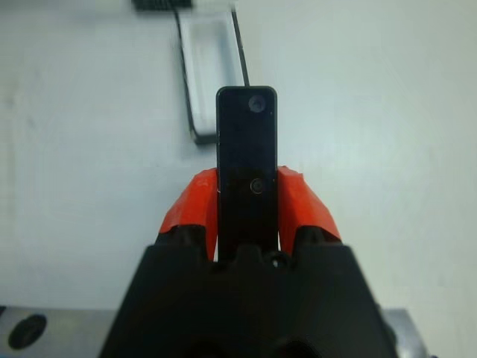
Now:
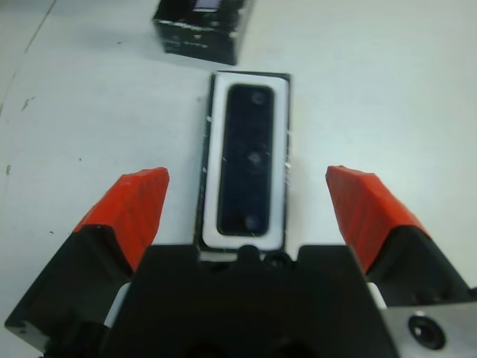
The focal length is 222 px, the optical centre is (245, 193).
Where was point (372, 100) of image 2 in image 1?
[306, 23]
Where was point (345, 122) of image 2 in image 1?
[290, 42]
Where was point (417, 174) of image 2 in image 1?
[349, 68]
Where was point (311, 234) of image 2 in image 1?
[280, 122]
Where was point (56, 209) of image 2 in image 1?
[80, 142]
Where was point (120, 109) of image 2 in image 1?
[116, 62]
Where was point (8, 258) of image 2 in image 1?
[46, 186]
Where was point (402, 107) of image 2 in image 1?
[330, 25]
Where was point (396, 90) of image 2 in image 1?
[323, 14]
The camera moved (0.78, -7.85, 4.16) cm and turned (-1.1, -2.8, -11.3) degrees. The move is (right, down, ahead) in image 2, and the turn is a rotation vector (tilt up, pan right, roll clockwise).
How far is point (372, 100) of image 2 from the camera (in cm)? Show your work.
Same point in image 1: (306, 23)
Lens distortion: small
With the camera's turn undone = (306, 23) rotated by (1.1, 2.8, 11.3) degrees = (353, 30)
Parallax in y = 30 - 100 = -70 px
Pixels from centre = 30 - 193 = -163 px
Depth = (focal length · move down - pixels from centre · move ahead) / parallax = (222 · (-7.85) - (-163) · 4.16) / (-70) = (-1742.7 - (-678.08)) / (-70) = -1064.62 / (-70) = 15.2 cm
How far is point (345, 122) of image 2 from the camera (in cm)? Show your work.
Same point in image 1: (290, 42)
Lens distortion: small
With the camera's turn undone = (290, 42) rotated by (1.1, 2.8, 11.3) degrees = (332, 47)
Parallax in y = 47 - 122 = -75 px
Pixels from centre = 47 - 193 = -146 px
Depth = (focal length · move down - pixels from centre · move ahead) / parallax = (222 · (-7.85) - (-146) · 4.16) / (-75) = (-1742.7 - (-607.36)) / (-75) = -1135.34 / (-75) = 15.1 cm
